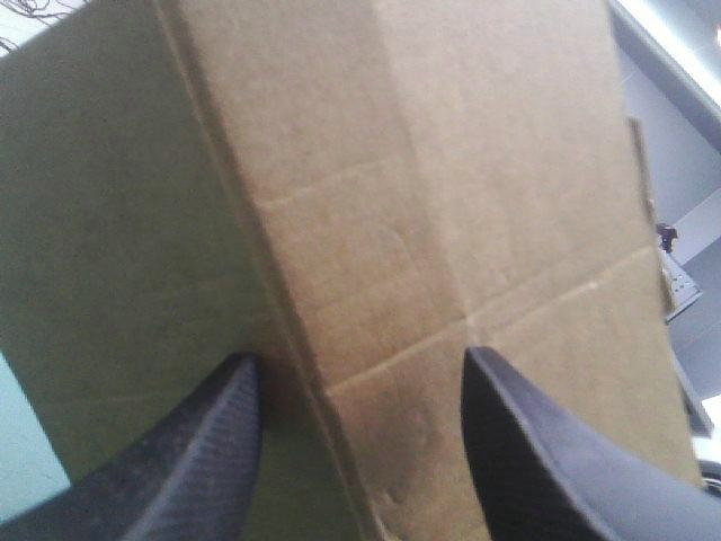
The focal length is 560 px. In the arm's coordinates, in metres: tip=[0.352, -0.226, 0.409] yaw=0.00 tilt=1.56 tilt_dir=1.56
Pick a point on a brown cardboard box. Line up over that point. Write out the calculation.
Brown cardboard box: pixel (451, 169)
Going straight down, the gripper lands at: (363, 388)
Gap right in the image ≈ -0.011 m, ignoring height (the point only appears right of the landing spot because of the viewpoint)
Gap up in the image ≈ 0.039 m
Image right, in the arm's axes = (cos(yaw), sin(yaw)) = (cos(0.00), sin(0.00)) = (1.000, 0.000)
Image up, in the arm's axes = (-sin(yaw), cos(yaw)) = (0.000, 1.000)
Move = gap right × image right + gap up × image up = -0.011 × (1.000, 0.000) + 0.039 × (0.000, 1.000) = (-0.011, 0.039) m
New position = tip + move = (0.352, -0.226) + (-0.011, 0.039) = (0.341, -0.187) m
Length of the move = √((-0.011)² + 0.039²) = 0.041 m
Already lined up (within 0.02 m)? 0.041 ≥ 0.02, so no
